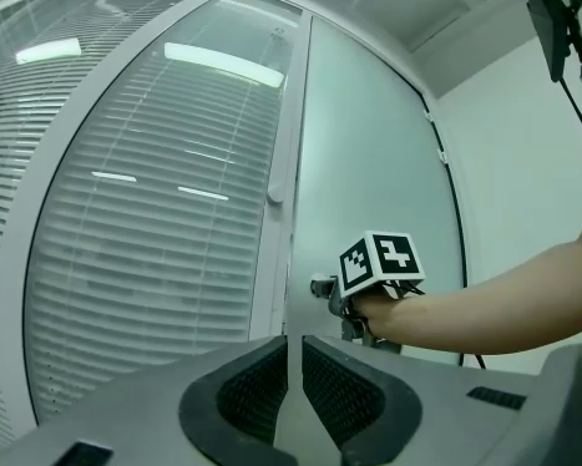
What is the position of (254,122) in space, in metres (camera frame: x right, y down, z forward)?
(-0.077, -0.238, 0.373)

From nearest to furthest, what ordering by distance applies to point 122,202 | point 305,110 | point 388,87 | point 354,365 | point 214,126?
1. point 354,365
2. point 122,202
3. point 214,126
4. point 305,110
5. point 388,87

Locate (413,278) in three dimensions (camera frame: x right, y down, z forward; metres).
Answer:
(0.143, 0.052, 0.193)

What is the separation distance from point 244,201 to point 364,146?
41.0 cm

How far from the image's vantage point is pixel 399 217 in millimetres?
509

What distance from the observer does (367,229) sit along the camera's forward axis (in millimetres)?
438

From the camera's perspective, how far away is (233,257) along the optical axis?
296 mm

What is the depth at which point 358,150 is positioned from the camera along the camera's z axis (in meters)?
0.498

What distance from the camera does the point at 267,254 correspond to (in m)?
0.316

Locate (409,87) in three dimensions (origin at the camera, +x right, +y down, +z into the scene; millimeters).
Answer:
(758, -958, 938)

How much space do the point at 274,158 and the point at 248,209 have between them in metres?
0.122

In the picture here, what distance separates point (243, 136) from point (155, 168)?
17.8 cm

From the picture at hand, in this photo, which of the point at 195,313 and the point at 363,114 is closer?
the point at 195,313

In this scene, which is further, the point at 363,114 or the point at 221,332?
the point at 363,114

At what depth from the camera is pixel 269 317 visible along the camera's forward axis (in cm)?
29.2

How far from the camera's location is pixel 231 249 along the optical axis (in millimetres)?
298

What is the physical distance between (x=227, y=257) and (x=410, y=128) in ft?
3.074

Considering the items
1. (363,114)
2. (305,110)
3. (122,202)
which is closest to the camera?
(122,202)

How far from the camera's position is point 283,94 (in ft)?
1.379

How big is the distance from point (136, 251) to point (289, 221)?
0.852ft

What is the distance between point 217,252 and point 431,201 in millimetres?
775

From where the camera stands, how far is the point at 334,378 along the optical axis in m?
0.069

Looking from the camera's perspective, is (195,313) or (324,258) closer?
(195,313)
